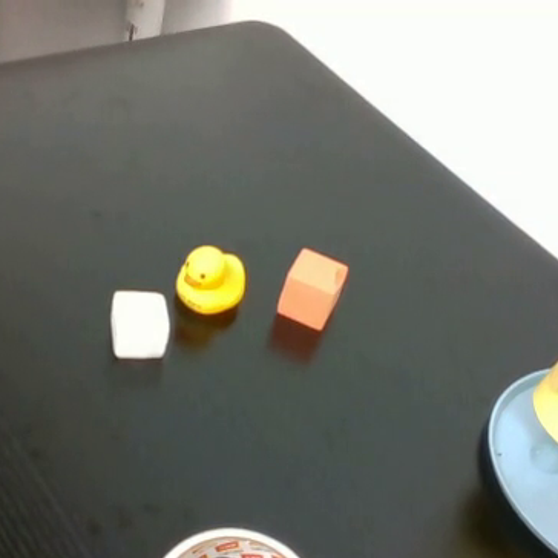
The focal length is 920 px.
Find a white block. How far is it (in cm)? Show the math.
Position in the image: (138, 321)
Edges: (111, 324), (169, 324)
Span in pixels = 169 - 111 = 58 px
True span ≈ 3.7 cm
Depth = focal length · true span / span in pixels = 920 · 3.7 / 58 = 58.7 cm
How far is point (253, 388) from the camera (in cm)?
58.2
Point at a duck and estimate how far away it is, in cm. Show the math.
Position in the image: (212, 275)
Edges: (182, 267), (241, 296)
Span in pixels = √((241 - 182)² + (296 - 267)²) = 66 px
True span ≈ 4.5 cm
Depth = focal length · true span / span in pixels = 920 · 4.5 / 66 = 62.7 cm
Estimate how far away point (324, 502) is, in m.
0.537
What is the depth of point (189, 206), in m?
0.689
